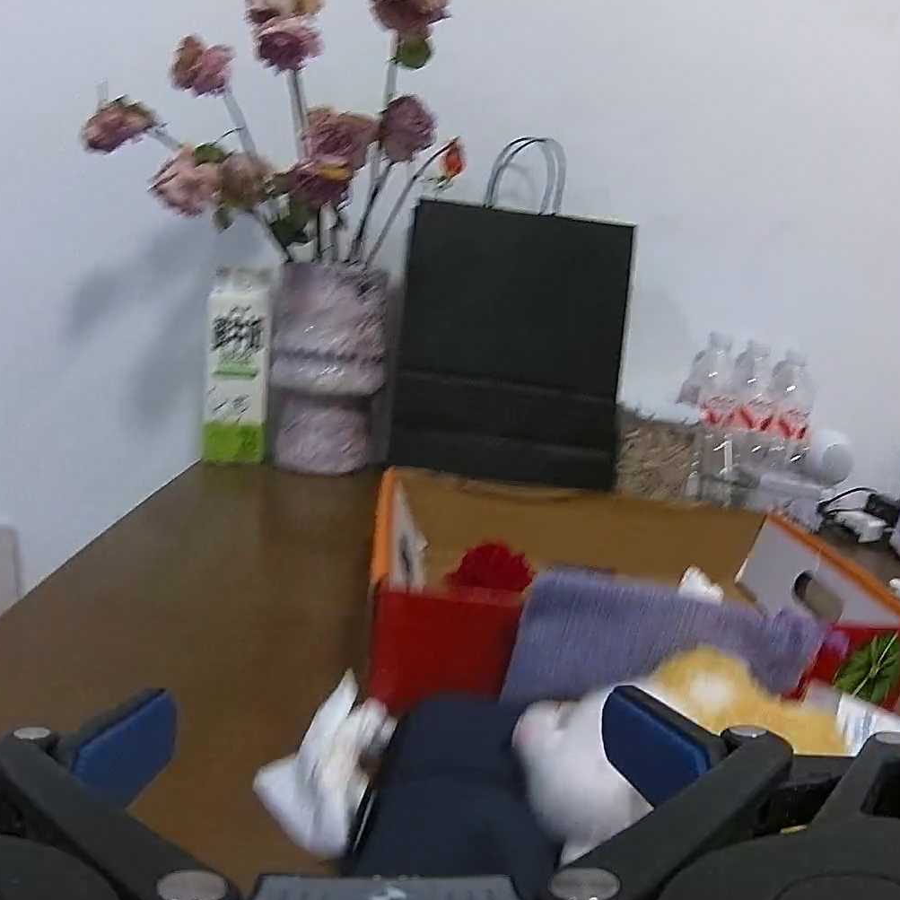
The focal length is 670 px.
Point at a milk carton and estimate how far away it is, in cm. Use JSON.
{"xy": [235, 367], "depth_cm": 75.0}
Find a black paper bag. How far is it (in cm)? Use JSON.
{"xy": [511, 349], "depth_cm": 71.6}
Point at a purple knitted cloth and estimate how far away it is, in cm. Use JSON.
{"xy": [646, 627], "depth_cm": 26.8}
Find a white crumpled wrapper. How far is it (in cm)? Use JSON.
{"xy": [325, 762], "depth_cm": 23.7}
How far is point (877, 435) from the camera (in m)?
0.811
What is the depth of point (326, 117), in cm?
55.5
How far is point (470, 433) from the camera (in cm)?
74.4
